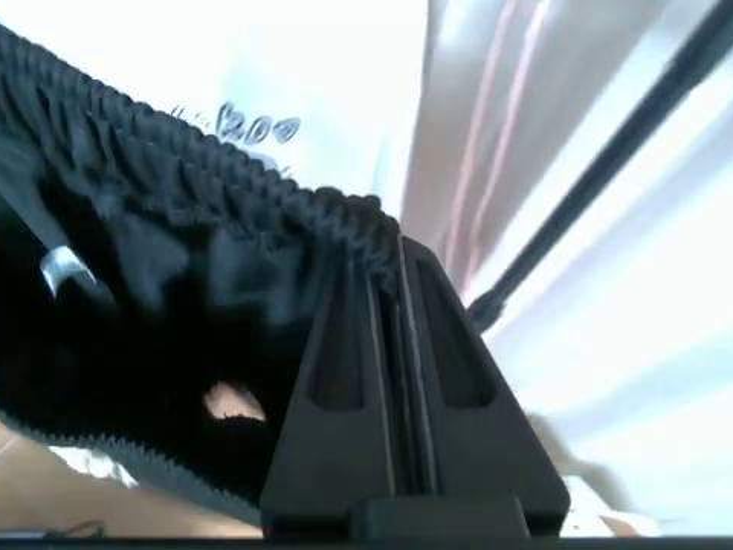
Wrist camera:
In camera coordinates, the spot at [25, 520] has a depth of 41.9 inches.
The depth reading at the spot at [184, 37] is 19.6 inches.
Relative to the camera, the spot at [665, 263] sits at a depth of 27.9 inches.
